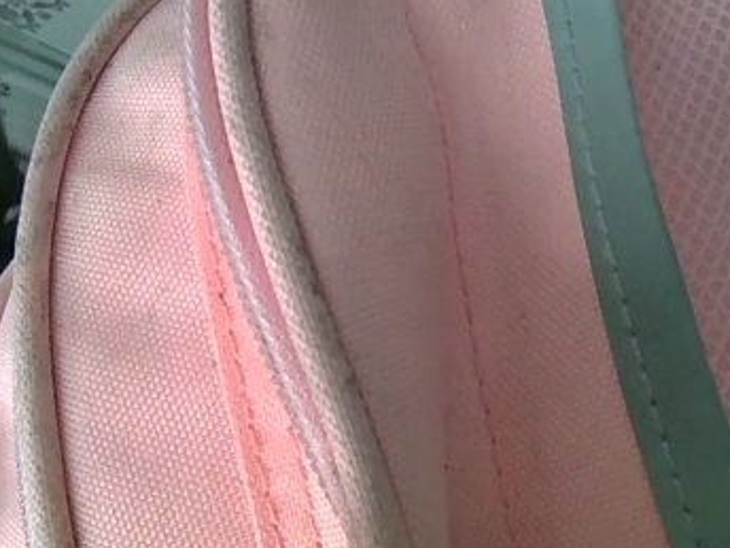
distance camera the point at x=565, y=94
10.7 centimetres
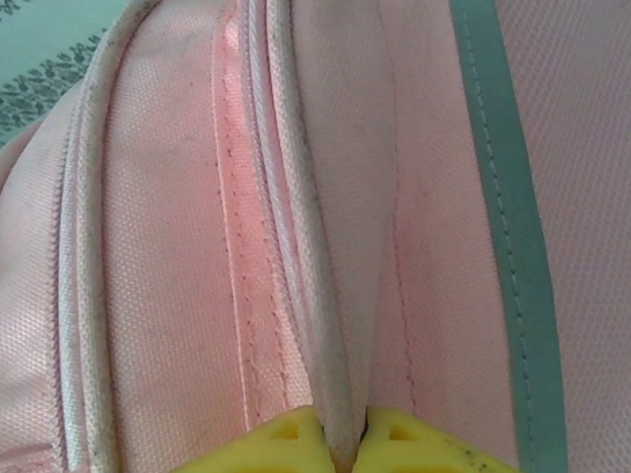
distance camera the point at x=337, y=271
9.0 centimetres
